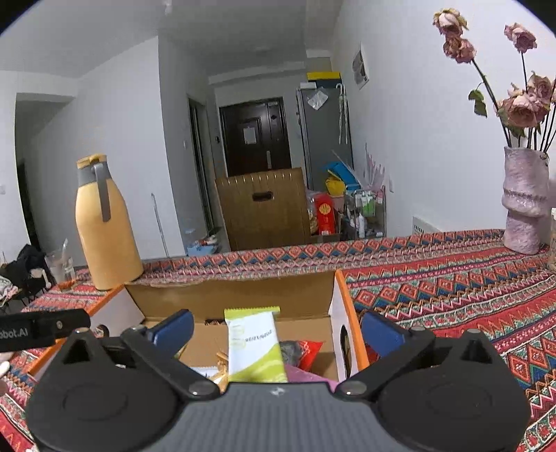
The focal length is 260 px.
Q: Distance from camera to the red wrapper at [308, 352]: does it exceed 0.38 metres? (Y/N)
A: N
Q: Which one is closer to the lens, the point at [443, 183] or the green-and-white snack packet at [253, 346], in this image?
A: green-and-white snack packet at [253, 346]
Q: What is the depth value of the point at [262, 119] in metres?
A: 4.27
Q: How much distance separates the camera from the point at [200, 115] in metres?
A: 3.52
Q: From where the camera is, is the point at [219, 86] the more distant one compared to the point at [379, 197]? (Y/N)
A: Y
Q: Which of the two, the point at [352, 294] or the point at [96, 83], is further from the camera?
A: point at [96, 83]
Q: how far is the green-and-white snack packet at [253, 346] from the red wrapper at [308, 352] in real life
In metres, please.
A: 0.07
